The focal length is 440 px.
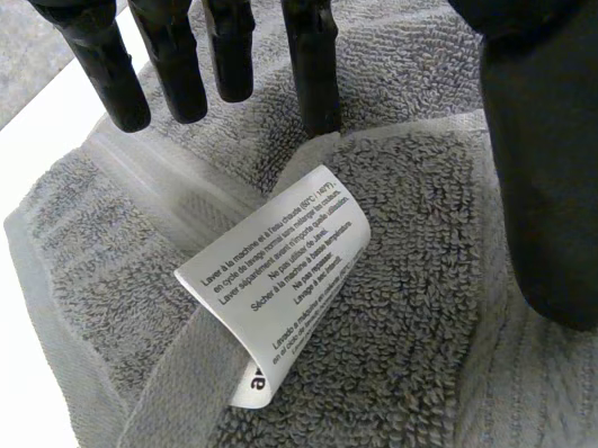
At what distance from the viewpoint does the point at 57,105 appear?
17.69 inches

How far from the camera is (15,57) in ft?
1.557

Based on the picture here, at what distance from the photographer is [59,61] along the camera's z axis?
498 mm

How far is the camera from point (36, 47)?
0.482 m

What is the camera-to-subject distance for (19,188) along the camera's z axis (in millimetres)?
382

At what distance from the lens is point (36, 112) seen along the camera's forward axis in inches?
18.49

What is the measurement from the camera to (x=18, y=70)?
0.480m
